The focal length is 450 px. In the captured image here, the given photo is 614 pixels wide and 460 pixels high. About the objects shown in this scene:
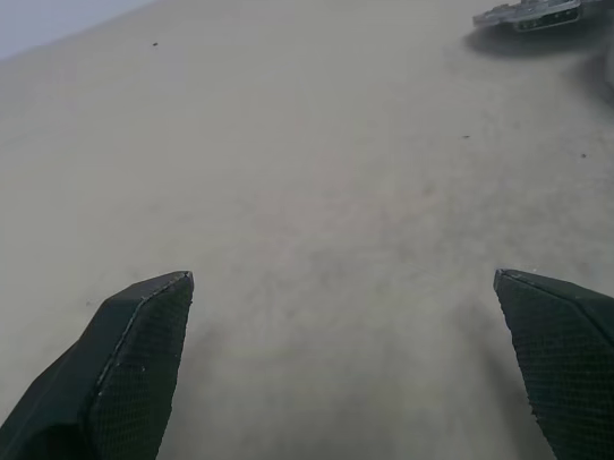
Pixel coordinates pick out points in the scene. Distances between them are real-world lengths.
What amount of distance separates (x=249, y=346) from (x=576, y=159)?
12.2 centimetres

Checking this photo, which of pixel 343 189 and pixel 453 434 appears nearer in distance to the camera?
pixel 453 434

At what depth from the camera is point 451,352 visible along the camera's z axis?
0.354 feet

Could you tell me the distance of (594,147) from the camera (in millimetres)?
153

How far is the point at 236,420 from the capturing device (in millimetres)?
103

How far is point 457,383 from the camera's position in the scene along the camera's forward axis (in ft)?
0.33

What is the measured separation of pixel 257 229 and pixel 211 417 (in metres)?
0.07

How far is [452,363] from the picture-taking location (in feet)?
0.35

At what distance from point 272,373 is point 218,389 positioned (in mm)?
14

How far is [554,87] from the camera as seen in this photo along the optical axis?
7.28 inches

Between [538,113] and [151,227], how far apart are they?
155mm

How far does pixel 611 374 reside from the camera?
6.4cm

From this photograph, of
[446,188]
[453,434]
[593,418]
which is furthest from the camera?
[446,188]

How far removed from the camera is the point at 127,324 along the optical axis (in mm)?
70

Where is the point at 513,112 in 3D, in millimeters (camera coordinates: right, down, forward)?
(81, -46, 179)

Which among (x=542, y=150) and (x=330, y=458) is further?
(x=542, y=150)

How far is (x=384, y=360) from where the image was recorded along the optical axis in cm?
11.0

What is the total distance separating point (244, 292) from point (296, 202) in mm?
46

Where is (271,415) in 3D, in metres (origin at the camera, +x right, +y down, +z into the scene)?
(-0.008, 0.044, 0.103)

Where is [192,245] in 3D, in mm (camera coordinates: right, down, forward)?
(-41, 5, 158)

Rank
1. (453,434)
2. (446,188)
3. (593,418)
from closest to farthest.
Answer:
(593,418)
(453,434)
(446,188)

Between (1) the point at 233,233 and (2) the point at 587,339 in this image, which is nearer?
(2) the point at 587,339
